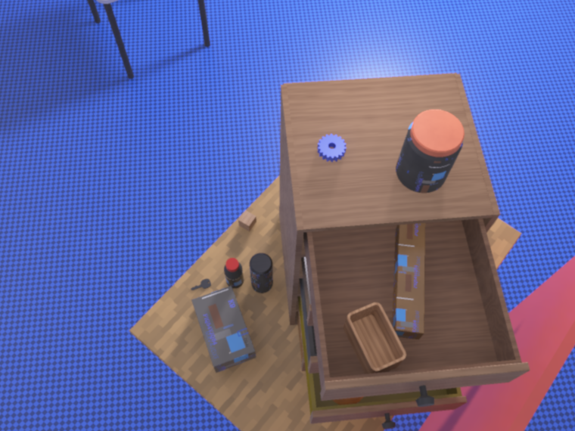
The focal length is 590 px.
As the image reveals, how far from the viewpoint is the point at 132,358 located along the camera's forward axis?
2060 millimetres

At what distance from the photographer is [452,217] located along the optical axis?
37.30 inches

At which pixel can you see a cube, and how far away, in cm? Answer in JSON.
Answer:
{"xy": [247, 221], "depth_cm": 148.9}

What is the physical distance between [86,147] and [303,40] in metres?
1.092

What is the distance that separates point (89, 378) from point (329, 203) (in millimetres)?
1429

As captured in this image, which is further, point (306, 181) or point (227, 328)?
point (227, 328)

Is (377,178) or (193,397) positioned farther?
(193,397)

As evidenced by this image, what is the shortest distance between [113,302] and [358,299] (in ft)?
4.585

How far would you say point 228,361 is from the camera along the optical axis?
4.279ft

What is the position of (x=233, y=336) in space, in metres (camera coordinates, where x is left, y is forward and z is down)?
(0.122, 1.326, 0.272)

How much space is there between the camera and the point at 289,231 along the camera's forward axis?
1140 millimetres

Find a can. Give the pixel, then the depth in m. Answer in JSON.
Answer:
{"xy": [261, 272], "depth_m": 1.320}

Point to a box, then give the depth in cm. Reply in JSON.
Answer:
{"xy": [409, 281], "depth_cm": 96.3}

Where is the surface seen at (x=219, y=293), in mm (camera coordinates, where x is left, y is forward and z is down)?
(159, 1371, 182)

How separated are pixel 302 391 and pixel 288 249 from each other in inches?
13.88

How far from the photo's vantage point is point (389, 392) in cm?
90.8

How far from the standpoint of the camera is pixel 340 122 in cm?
102.8

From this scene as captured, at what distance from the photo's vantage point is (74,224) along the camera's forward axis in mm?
2290

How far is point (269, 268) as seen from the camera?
1325 mm

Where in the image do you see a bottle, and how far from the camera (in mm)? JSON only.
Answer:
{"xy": [234, 273], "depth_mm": 1367}
